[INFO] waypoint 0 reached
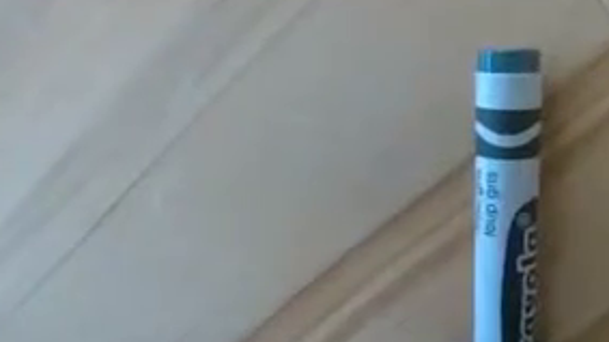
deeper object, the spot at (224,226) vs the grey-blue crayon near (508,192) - the spot at (224,226)
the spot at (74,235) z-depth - 11.7 centimetres
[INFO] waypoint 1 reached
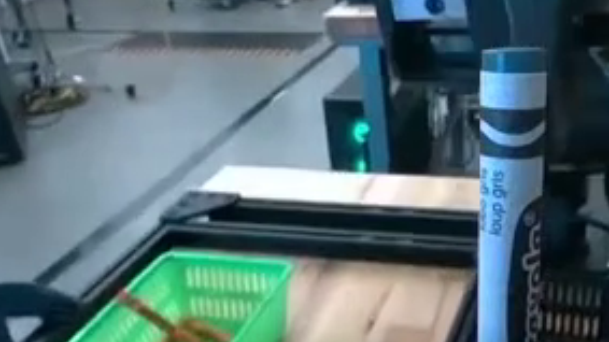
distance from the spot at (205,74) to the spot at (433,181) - 389.2 centimetres
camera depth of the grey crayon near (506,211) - 8.9 centimetres
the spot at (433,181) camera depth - 75.9 centimetres
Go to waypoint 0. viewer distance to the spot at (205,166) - 10.8 centimetres
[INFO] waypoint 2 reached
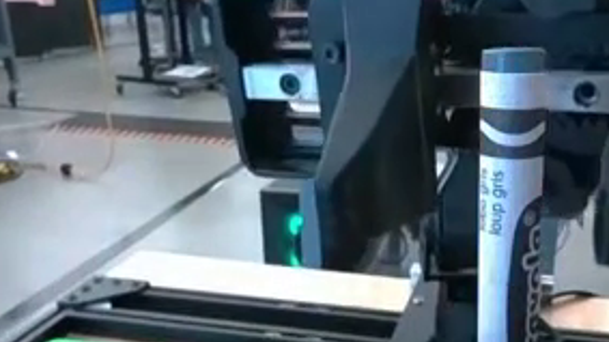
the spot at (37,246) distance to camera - 326.0 centimetres
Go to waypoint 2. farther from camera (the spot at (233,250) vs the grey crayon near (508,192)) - the spot at (233,250)
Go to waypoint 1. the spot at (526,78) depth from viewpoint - 8.4 centimetres
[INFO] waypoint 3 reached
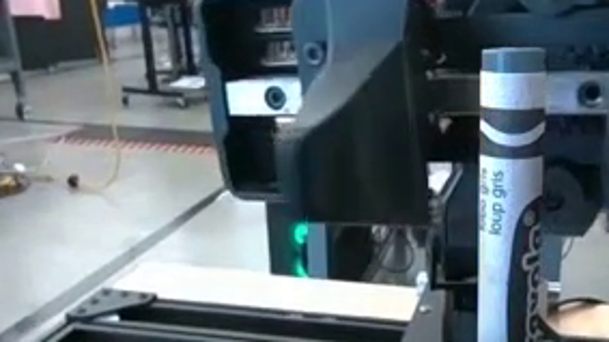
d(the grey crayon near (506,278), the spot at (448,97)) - 8.3 centimetres
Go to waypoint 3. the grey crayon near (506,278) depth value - 9.0 centimetres
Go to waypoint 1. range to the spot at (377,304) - 57.3 centimetres
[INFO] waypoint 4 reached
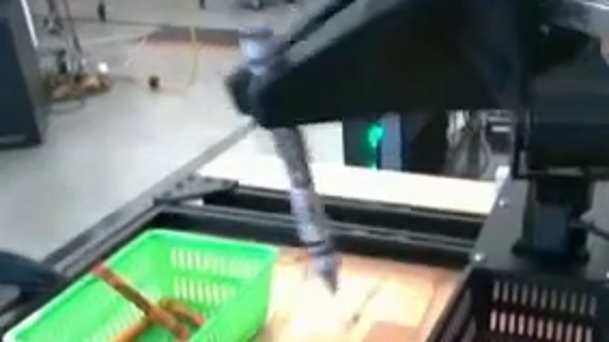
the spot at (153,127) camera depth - 367.7 centimetres
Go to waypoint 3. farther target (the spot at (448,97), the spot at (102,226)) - the spot at (102,226)
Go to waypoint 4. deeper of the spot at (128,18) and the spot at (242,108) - the spot at (128,18)
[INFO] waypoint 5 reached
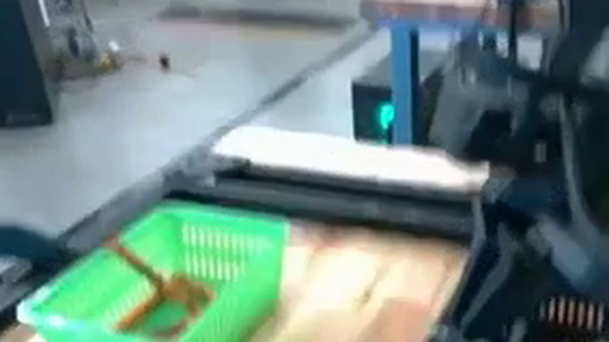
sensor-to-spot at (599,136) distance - 31.9 centimetres
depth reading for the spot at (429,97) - 179.6 centimetres
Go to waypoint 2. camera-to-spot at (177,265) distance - 80.0 centimetres
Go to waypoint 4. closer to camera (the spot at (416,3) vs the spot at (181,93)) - the spot at (416,3)
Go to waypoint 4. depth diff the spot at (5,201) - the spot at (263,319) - 248.3 centimetres
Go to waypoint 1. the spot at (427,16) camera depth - 21.9 centimetres
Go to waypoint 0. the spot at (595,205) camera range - 9.2 centimetres
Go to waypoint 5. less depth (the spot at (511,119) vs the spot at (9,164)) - the spot at (511,119)
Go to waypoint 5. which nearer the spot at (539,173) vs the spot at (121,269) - the spot at (539,173)
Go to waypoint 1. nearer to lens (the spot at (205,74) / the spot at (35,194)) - the spot at (35,194)
